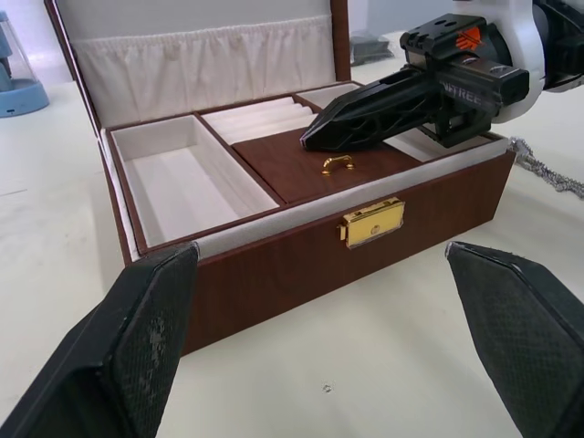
(1) Tell me if the spot at x=431, y=187 is nearer to the camera than 300 millimeters. Yes or no?
Solution: Yes
(2) Looking at this photo, would you say the spot at x=14, y=39 is nearer to the camera than the gold clasp @ x=371, y=223? Yes or no?
Solution: No
(3) Measured from the camera, is the spot at x=10, y=281 farther than the spot at x=184, y=125? Yes or no?
Solution: No
(4) What's the distance from my viewpoint to the spot at x=364, y=422 in mm?
Solution: Around 139 millimeters
